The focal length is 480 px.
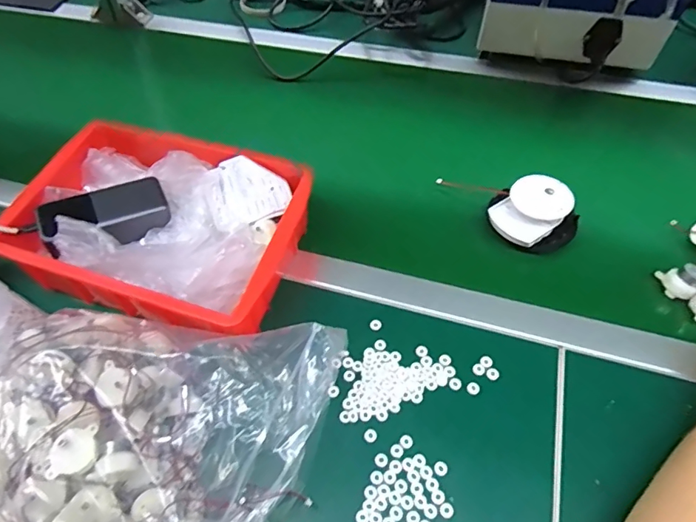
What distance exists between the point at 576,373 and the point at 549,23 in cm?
48.7

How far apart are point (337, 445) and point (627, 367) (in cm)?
28.4

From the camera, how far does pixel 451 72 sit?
764 millimetres

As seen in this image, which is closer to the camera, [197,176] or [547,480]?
[547,480]

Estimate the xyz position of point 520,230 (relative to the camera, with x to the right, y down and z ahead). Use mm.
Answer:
(188, -34, 549)

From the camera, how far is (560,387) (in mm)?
470

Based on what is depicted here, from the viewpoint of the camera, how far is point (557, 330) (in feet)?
1.65

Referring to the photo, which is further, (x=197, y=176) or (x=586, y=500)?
(x=197, y=176)

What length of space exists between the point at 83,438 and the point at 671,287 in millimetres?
569

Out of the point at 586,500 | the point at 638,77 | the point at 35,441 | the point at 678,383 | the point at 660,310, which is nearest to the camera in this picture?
the point at 35,441

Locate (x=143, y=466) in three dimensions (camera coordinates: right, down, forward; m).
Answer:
(-0.164, 0.164, 0.368)

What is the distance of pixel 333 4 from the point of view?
0.82m

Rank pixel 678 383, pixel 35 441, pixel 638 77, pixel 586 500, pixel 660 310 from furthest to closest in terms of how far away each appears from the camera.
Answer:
pixel 638 77 > pixel 660 310 > pixel 678 383 > pixel 586 500 > pixel 35 441

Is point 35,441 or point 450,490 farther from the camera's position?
point 450,490

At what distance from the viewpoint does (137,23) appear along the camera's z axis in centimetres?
82.0

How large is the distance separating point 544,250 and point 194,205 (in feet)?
1.28

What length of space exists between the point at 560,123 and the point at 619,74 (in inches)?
3.80

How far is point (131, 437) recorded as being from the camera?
364 mm

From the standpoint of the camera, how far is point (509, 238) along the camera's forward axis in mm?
553

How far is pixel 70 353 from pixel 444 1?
0.76 meters

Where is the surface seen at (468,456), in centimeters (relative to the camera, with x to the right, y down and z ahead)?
(10.4, 17.2, 43.1)

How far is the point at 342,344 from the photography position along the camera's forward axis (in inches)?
15.72

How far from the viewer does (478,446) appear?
436 mm
